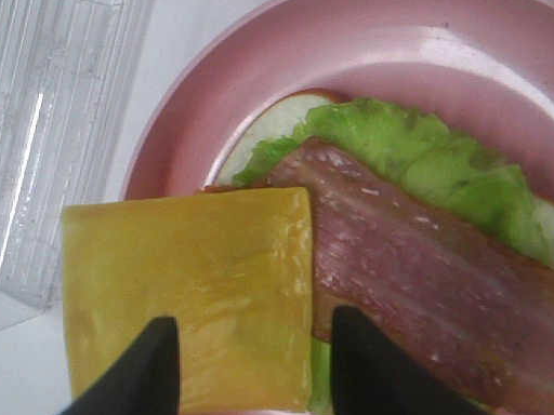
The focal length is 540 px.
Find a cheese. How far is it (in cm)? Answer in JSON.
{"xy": [216, 262], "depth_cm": 18.5}
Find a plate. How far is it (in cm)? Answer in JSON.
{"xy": [484, 51], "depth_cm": 19.1}
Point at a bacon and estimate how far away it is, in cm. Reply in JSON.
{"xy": [498, 324], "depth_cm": 16.3}
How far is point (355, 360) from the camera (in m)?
0.097
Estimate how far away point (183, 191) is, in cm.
24.0
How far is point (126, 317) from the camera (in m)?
0.186
